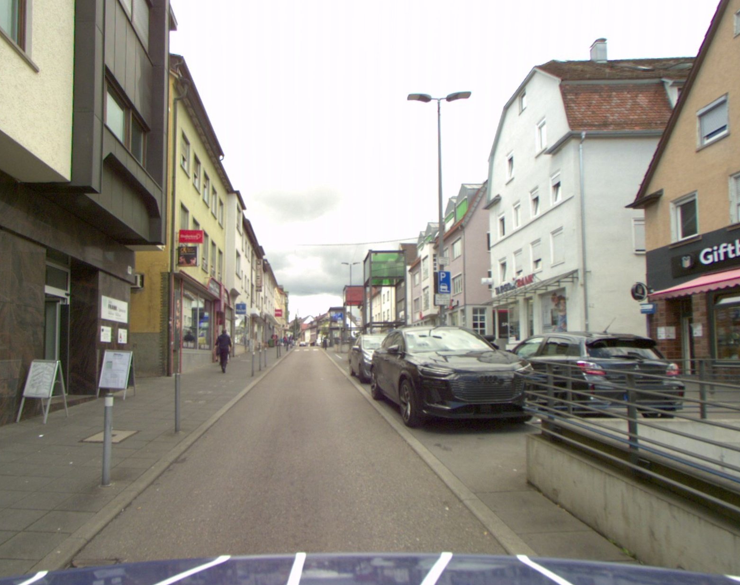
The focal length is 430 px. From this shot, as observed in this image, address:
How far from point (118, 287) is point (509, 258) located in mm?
23528

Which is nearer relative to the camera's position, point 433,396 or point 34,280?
point 433,396

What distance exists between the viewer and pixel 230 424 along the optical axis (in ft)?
25.4

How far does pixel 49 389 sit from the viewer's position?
6.14 meters

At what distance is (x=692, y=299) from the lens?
52.7ft

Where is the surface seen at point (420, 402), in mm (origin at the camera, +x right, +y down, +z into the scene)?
(680, 1617, 6352)

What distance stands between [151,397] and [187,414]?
2.52m

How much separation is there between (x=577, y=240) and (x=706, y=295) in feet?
30.3

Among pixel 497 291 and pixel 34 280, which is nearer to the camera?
pixel 34 280

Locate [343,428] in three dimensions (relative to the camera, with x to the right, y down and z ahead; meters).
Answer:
(-0.51, 2.41, 7.46)

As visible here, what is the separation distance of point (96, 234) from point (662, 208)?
18.0 m

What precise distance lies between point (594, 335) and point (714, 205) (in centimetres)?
737

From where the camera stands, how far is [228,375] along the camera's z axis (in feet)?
51.8

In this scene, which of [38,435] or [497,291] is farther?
[497,291]

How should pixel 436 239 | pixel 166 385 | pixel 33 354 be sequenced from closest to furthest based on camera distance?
pixel 33 354, pixel 166 385, pixel 436 239

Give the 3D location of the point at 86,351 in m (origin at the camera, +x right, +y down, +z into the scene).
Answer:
(-6.31, 1.27, 8.61)

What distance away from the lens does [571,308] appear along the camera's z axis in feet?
72.0

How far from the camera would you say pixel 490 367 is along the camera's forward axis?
632 cm

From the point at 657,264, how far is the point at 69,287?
18682 mm

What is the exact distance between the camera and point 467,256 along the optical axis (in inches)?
1412

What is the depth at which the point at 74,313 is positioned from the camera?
28.6 ft

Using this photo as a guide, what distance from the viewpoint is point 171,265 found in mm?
13862

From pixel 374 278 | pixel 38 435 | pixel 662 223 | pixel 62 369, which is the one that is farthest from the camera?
pixel 374 278
